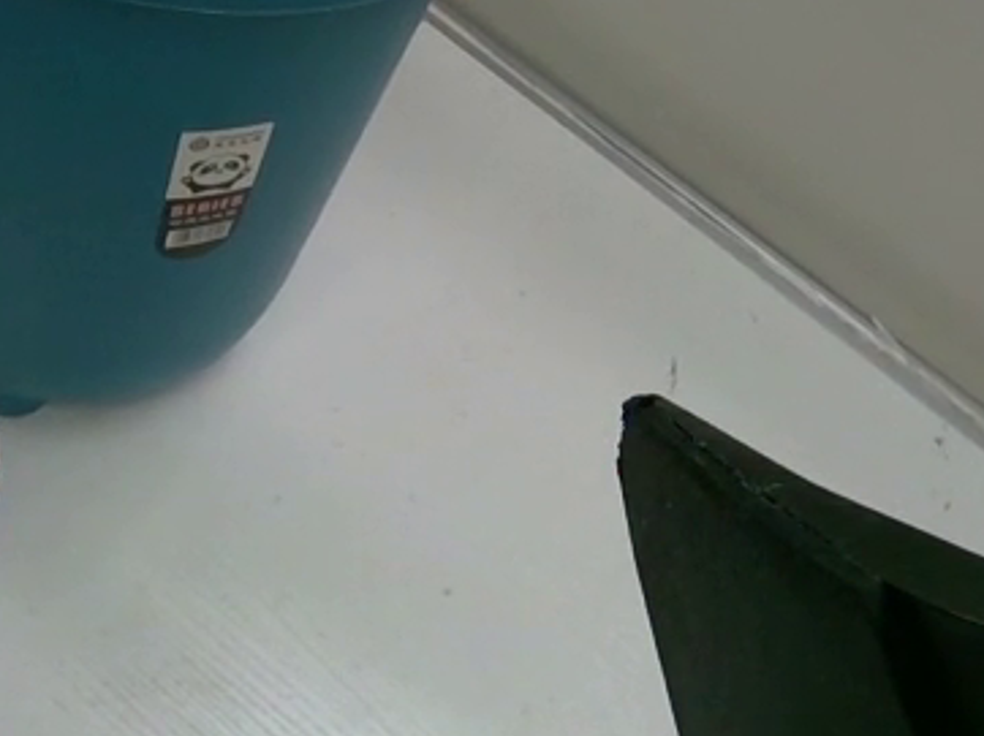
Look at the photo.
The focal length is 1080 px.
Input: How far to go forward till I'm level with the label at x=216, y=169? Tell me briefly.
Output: 16.6 cm ahead.
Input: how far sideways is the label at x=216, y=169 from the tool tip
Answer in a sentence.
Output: That's 3.5 cm to the left.
